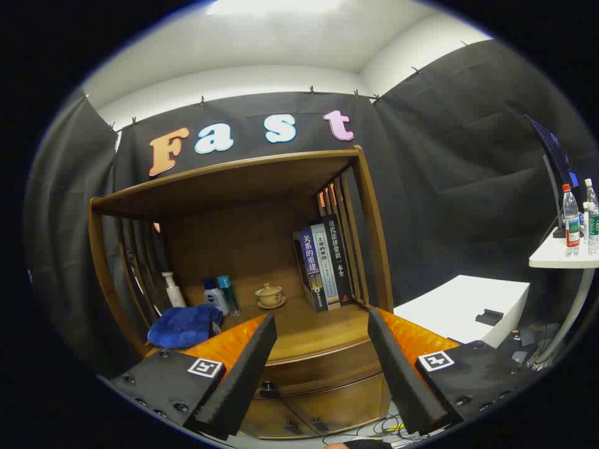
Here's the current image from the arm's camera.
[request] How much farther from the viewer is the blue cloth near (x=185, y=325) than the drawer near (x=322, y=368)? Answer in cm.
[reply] 7.0 centimetres.
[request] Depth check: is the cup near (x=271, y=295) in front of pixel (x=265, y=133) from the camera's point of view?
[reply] Yes.
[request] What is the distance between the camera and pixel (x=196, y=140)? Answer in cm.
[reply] 103.4 centimetres.
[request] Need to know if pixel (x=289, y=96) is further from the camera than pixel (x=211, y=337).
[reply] Yes.
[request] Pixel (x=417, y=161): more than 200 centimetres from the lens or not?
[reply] No.
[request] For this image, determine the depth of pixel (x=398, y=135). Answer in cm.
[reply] 123.6 centimetres.
